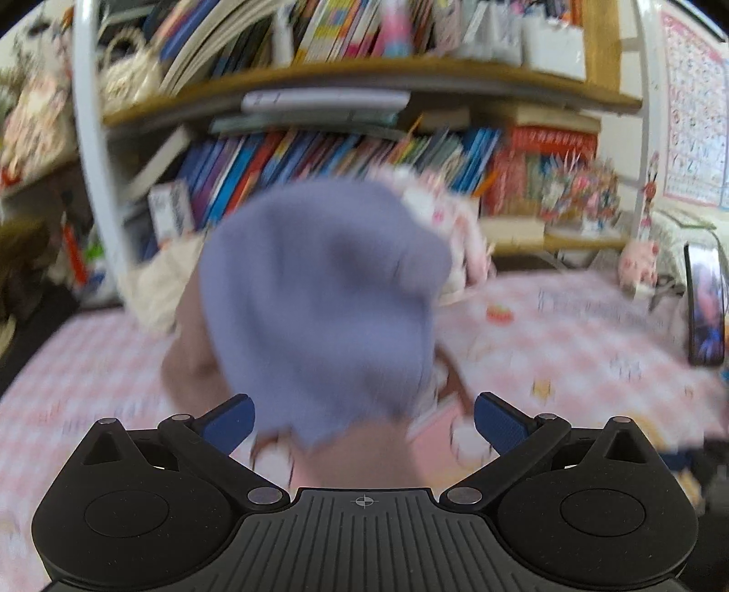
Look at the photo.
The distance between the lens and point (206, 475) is 65 mm.
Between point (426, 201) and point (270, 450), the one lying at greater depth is point (426, 201).
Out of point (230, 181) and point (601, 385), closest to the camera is point (601, 385).
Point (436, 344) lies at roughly 371 mm from the camera.
